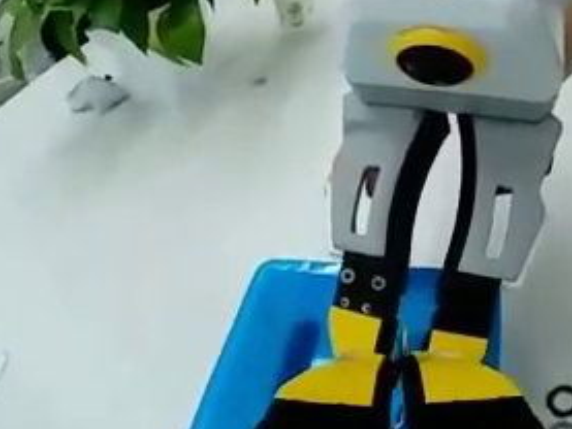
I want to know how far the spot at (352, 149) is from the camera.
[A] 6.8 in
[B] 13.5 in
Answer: A
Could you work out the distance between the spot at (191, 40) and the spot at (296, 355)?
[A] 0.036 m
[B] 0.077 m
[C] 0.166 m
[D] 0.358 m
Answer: D
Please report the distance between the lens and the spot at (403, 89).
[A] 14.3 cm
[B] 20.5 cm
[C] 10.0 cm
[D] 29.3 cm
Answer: A
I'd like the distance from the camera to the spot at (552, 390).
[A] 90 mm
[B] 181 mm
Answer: B
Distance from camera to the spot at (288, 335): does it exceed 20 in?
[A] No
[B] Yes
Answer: A
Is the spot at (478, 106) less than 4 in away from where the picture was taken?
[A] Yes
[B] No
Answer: B
